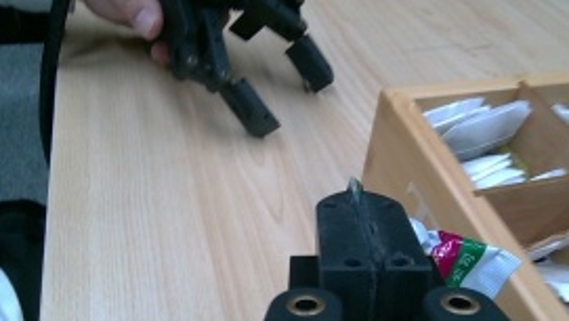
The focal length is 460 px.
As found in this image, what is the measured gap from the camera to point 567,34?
0.460 metres

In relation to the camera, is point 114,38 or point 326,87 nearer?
point 326,87

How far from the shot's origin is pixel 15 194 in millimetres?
1085

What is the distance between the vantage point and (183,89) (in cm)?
36.0

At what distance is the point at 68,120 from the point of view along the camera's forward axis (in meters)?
0.328

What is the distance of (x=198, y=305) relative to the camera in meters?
0.224

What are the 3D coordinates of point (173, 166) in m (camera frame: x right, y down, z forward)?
(-0.070, 0.005, 0.296)

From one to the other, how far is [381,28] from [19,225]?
0.351m

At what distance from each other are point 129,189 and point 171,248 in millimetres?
54

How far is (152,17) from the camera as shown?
30.2 centimetres

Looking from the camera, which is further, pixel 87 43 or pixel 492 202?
pixel 87 43

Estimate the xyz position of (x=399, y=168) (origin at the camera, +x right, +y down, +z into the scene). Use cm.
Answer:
(5.8, 0.4, 22.7)

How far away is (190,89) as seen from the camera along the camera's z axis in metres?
0.360

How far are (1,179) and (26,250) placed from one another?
92.4 centimetres

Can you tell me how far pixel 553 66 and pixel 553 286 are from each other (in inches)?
12.24

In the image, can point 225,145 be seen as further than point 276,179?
Yes

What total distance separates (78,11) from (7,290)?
26.2 cm

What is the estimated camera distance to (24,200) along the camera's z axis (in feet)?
1.202

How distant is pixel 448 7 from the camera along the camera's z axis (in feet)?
1.613

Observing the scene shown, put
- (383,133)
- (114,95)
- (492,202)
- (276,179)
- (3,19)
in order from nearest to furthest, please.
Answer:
(492,202), (383,133), (276,179), (114,95), (3,19)

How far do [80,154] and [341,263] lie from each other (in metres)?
0.263

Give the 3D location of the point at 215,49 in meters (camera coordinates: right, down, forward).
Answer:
(-0.042, -0.069, 0.294)

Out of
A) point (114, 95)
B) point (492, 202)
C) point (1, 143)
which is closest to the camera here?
point (492, 202)
